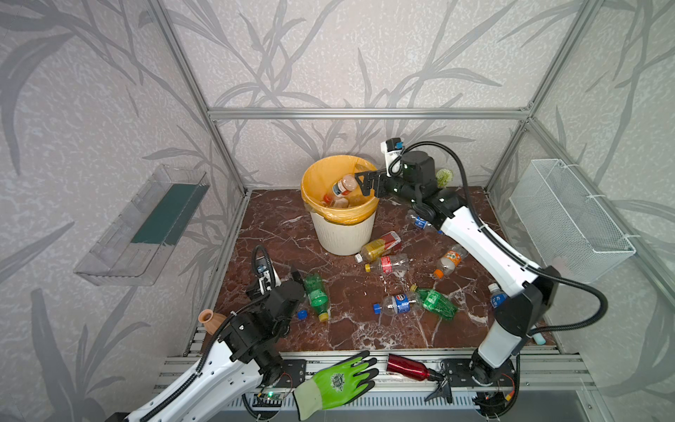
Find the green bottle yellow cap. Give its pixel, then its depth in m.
(314, 282), 0.876 m
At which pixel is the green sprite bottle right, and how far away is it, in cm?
(437, 303), 88.0 cm
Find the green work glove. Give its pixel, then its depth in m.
(348, 378), 0.730 m
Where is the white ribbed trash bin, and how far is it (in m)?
(336, 238), 0.903 m
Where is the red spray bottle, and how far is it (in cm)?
(410, 369), 72.0 cm
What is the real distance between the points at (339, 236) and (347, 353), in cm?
36.7
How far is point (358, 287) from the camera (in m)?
0.926
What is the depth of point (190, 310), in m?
0.894
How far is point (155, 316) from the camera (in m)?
0.745
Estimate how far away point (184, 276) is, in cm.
86.2
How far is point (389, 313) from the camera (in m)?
0.854
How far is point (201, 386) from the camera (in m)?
0.458
